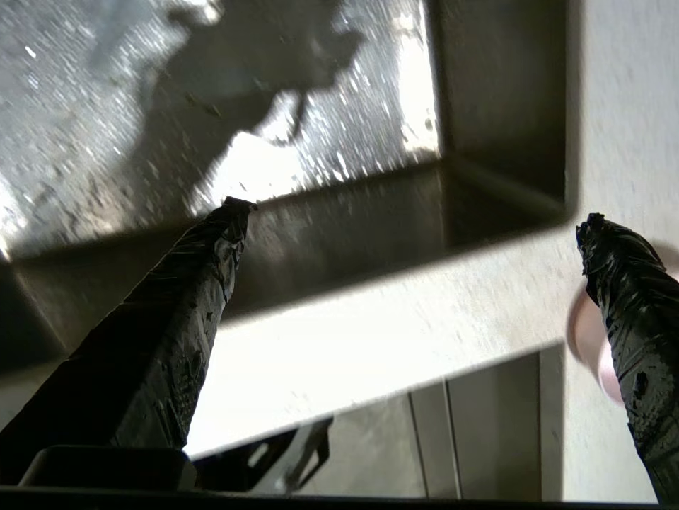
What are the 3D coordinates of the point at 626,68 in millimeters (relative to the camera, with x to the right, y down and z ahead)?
(203, -132, 314)

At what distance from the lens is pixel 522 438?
0.54 metres

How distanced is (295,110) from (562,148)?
26.4 cm

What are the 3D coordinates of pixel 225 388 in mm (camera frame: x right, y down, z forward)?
(-83, 98, 341)

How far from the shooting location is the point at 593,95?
0.32 meters

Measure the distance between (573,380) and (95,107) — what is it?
1.721 ft

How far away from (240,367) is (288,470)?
0.99 metres

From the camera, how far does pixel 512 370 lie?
1.623 feet

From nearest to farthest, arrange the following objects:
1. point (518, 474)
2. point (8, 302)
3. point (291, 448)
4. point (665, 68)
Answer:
1. point (665, 68)
2. point (8, 302)
3. point (518, 474)
4. point (291, 448)

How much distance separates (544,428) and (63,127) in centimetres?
56.8

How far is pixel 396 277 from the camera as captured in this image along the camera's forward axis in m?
0.34

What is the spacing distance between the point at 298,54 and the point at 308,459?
3.430 feet

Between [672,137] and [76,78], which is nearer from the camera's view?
[672,137]

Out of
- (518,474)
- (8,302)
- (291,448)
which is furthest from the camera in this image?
(291,448)

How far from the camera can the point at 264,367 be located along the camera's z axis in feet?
1.12

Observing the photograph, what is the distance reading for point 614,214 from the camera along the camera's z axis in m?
0.36

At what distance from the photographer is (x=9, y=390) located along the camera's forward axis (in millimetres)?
306

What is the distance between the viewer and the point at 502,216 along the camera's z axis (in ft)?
1.23

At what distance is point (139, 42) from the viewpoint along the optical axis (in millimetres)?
430

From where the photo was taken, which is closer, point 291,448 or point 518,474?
point 518,474

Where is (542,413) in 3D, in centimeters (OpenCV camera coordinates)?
(21.2, 16.5, 46.5)

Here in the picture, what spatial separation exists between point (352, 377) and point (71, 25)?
390 millimetres

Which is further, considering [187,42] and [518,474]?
[518,474]
